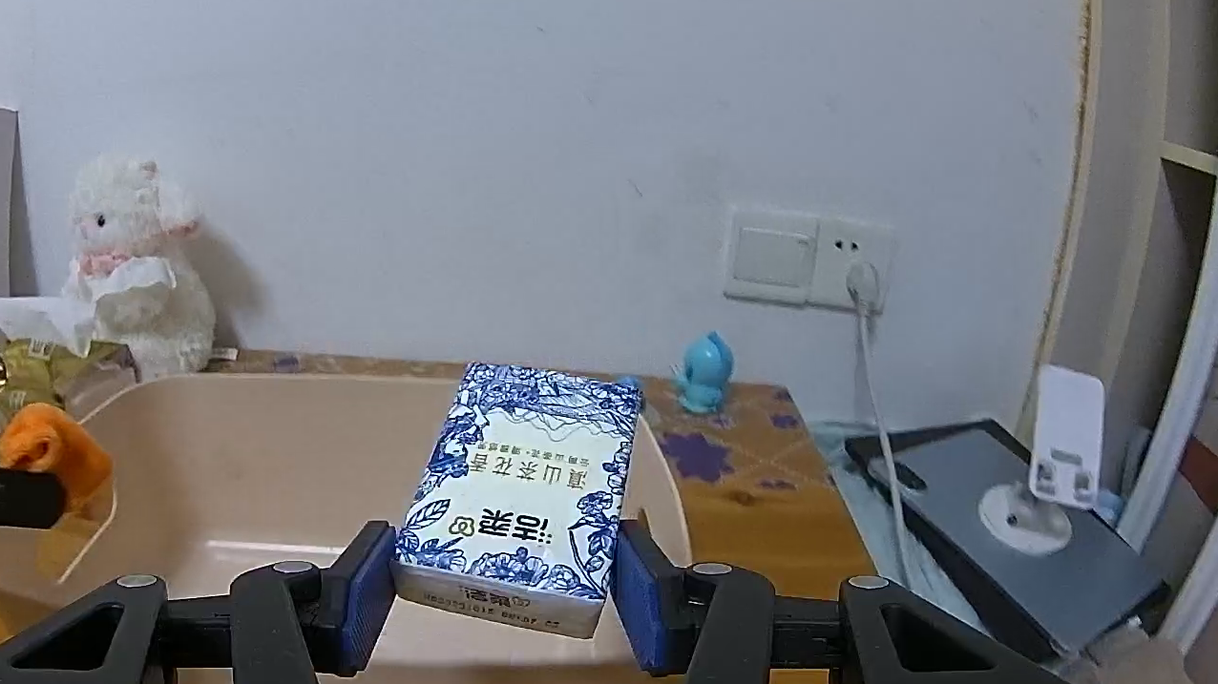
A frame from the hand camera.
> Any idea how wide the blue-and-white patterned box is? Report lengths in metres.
0.041 metres
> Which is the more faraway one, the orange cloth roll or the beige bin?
the beige bin
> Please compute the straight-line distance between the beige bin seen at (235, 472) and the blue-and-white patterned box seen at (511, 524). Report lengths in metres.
0.330 metres
